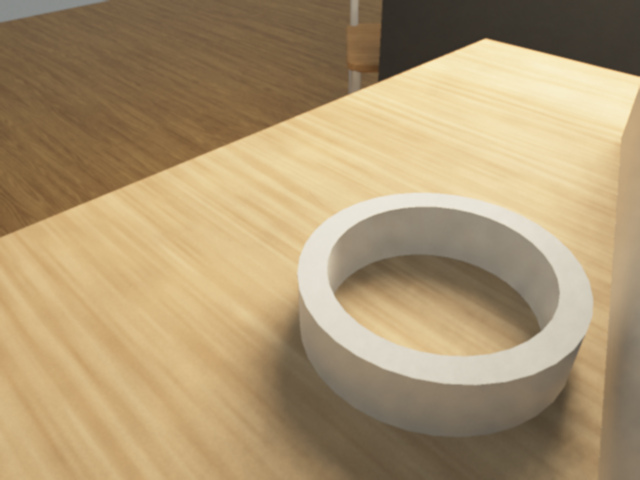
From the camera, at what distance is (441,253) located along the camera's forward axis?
0.749 ft

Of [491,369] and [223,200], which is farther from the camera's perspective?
[223,200]

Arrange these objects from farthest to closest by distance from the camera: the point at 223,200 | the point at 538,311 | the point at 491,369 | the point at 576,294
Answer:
the point at 223,200 → the point at 538,311 → the point at 576,294 → the point at 491,369

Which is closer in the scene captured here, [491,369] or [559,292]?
[491,369]

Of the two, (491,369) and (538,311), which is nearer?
(491,369)

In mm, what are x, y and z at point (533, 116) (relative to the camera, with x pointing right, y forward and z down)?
(130, 336, -75)

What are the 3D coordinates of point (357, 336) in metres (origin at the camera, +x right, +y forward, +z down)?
(0.011, 0.162, 0.028)

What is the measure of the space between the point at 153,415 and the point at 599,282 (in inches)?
6.71

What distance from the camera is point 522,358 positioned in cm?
15.4

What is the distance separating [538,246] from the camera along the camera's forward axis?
0.20 meters

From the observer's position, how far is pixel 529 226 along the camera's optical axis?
20.4 cm

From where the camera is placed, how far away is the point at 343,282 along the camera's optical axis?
0.22m

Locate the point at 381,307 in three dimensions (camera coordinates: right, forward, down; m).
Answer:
(0.023, 0.205, 0.025)

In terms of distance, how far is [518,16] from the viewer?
1.14 meters

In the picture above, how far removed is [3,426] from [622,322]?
0.19 metres

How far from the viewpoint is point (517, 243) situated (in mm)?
204

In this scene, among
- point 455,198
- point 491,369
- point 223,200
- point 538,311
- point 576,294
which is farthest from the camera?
point 223,200

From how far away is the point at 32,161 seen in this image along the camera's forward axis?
7.103 feet

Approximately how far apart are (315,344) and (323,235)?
44 millimetres

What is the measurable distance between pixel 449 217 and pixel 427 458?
0.10 meters

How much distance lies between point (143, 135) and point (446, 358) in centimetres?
236.4

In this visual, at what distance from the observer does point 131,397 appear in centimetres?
17.4

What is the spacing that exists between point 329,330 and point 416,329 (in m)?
0.05
